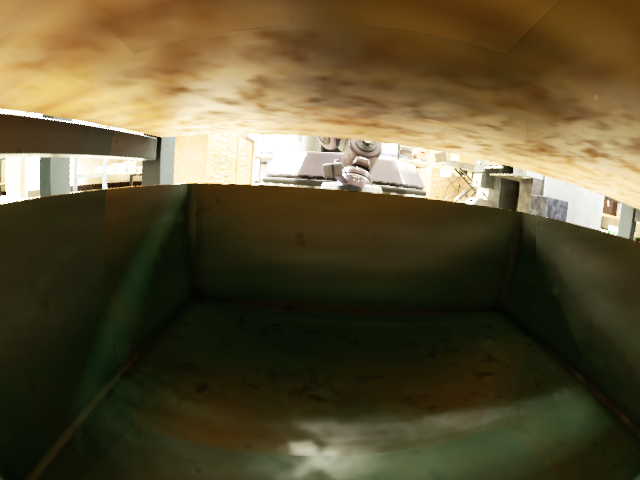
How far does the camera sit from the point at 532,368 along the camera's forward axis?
227 mm

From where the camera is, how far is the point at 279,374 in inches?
9.30

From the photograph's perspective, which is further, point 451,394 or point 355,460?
point 451,394

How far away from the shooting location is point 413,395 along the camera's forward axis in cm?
21.2

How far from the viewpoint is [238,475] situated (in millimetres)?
124

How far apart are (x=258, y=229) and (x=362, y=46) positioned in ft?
0.916

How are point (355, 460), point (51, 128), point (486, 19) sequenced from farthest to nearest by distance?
point (51, 128), point (355, 460), point (486, 19)

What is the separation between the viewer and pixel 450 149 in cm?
37.8

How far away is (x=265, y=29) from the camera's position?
3.86 inches

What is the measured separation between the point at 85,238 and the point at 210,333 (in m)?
0.180

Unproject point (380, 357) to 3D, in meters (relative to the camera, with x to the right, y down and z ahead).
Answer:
(0.065, 0.126, 0.272)

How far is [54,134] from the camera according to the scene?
7.18 inches

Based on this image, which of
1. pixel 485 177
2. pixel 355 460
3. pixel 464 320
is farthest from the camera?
pixel 485 177

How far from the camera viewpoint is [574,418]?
0.138 metres

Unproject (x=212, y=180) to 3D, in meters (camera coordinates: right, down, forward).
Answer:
(-1.199, -0.663, 2.861)

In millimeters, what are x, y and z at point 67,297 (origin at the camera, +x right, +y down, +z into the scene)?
(-182, 41, 136)

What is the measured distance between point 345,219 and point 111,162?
17.911ft

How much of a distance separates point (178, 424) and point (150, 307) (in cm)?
14.5

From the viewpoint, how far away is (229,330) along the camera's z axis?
0.992 ft

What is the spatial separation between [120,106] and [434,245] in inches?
16.32

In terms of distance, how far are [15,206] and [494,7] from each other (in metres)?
0.248

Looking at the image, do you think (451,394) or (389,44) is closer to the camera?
(389,44)

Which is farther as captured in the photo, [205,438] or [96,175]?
[96,175]
